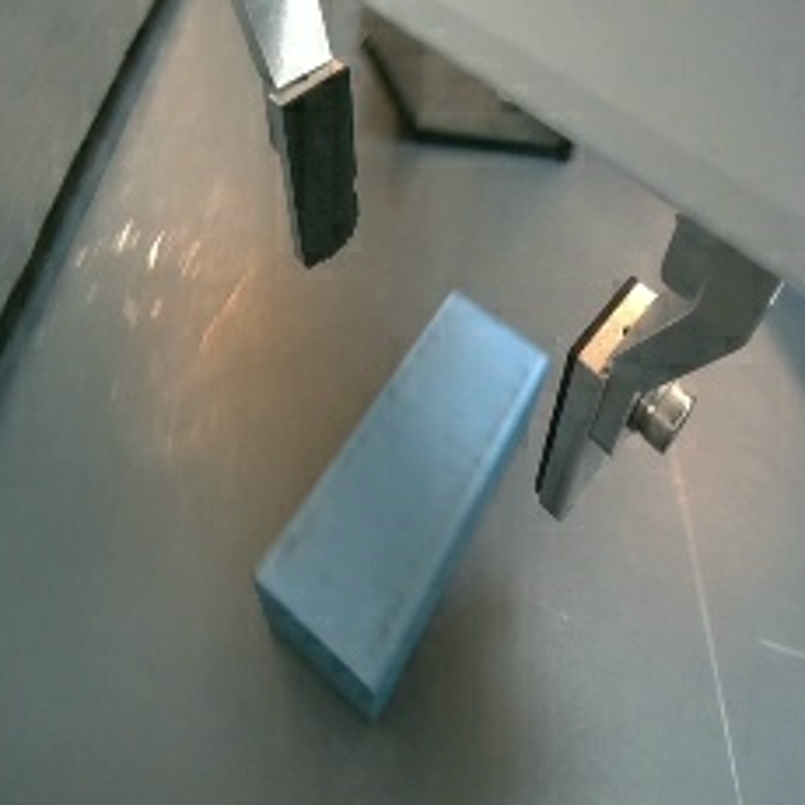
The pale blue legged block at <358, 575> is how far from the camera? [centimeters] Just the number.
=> 14.5
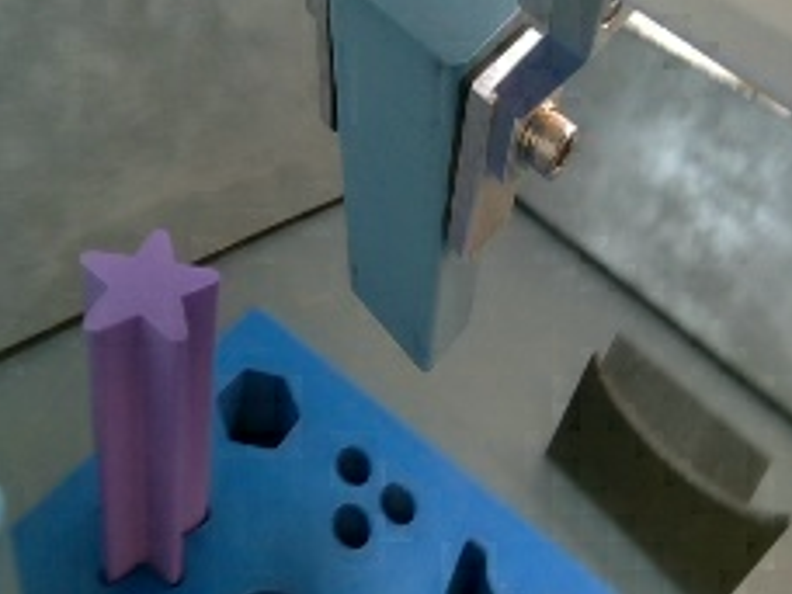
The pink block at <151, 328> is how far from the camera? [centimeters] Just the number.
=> 16.5
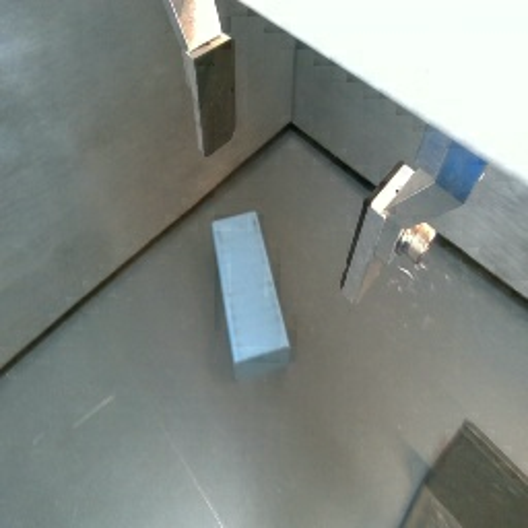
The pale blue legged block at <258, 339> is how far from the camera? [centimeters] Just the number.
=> 22.6
